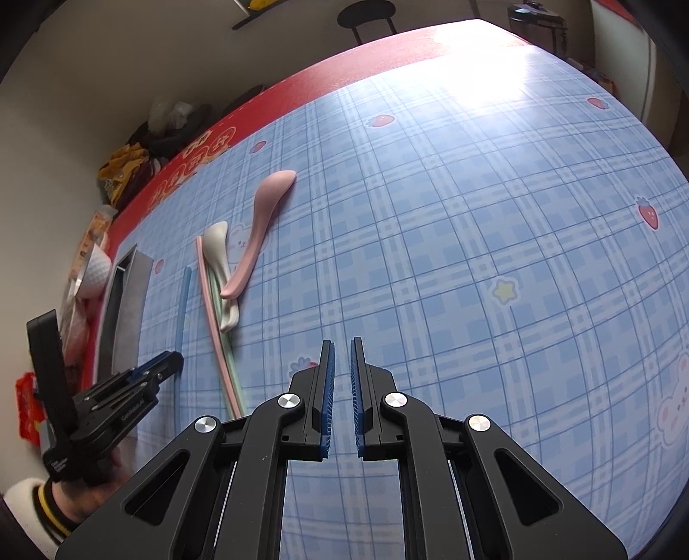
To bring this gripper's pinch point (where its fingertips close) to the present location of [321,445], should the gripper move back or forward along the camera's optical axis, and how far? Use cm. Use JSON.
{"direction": "back", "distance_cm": 6.4}

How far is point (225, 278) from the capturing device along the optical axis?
0.231m

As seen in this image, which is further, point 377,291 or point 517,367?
point 377,291

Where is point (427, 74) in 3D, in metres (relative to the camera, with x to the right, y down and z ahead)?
(0.111, -0.269, 0.245)

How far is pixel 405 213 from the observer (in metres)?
0.182

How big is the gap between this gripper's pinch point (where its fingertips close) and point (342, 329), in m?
0.042

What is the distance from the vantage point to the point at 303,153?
0.267 metres

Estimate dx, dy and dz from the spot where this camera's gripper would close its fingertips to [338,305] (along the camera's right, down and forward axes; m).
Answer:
(-0.002, -0.024, 0.049)

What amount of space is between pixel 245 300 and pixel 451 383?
0.172 meters

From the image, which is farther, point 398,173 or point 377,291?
point 398,173

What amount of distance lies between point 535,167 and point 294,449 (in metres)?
0.229

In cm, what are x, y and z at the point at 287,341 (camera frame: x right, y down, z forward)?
(-3.8, 3.9, 18.5)

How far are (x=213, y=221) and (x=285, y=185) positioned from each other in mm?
119

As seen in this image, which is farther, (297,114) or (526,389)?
(297,114)

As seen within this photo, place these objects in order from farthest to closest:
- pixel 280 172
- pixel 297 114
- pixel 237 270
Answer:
pixel 297 114, pixel 280 172, pixel 237 270

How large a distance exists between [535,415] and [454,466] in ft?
0.270

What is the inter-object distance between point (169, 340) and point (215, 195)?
20.0 centimetres

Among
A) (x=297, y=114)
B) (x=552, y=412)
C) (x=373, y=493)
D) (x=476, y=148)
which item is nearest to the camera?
(x=552, y=412)

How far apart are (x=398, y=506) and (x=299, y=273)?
0.580 feet

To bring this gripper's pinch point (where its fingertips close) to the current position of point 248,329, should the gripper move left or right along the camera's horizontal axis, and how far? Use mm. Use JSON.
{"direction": "left", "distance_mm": 75}

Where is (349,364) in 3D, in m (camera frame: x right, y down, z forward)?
(0.006, 0.048, 0.160)

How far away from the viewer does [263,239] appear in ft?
0.776

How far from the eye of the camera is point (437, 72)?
240mm

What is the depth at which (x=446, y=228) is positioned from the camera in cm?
16.5

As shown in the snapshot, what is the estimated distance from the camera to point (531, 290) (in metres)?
0.126

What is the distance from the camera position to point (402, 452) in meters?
0.064

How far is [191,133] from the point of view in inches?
34.05
